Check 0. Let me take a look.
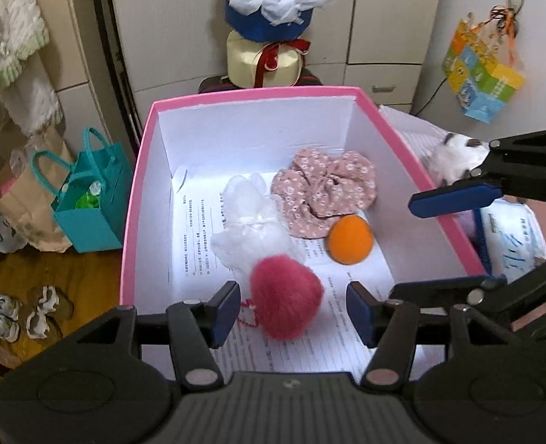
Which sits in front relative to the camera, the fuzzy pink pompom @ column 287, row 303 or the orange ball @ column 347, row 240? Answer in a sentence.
That would be the fuzzy pink pompom.
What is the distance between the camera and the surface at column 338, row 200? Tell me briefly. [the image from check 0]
Looks like 26.9 centimetres.
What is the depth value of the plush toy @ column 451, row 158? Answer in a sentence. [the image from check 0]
It's 29.0 centimetres away.
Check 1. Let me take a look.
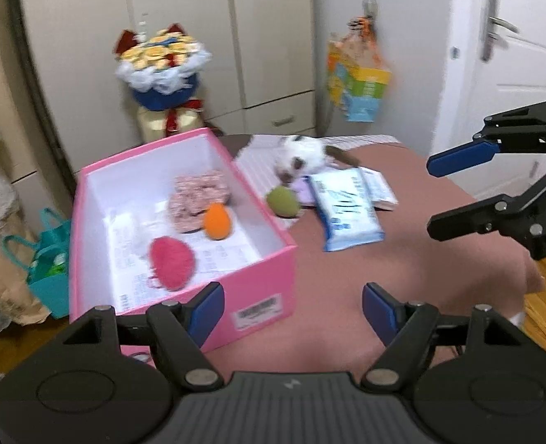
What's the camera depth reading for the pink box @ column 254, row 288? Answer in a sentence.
It's roughly 26.0 centimetres from the lens.
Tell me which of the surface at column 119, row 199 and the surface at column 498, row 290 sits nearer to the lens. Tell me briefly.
The surface at column 498, row 290, I think.
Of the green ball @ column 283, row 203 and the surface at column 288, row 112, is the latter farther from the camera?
Yes.
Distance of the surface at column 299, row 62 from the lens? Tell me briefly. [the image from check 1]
About 114.5 centimetres.
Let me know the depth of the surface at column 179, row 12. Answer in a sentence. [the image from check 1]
The surface at column 179, row 12 sits about 80.7 centimetres away.
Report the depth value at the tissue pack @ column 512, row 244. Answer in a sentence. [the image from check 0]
I'd say 24.9 centimetres.
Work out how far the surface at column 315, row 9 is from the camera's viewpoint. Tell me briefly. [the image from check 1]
Looks like 104.5 centimetres.
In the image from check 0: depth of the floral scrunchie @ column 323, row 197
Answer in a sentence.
It's roughly 27.6 centimetres from the lens.
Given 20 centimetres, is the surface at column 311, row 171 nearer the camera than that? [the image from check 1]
No.
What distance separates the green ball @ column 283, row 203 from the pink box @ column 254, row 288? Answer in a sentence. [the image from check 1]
My estimate is 19.3 centimetres.
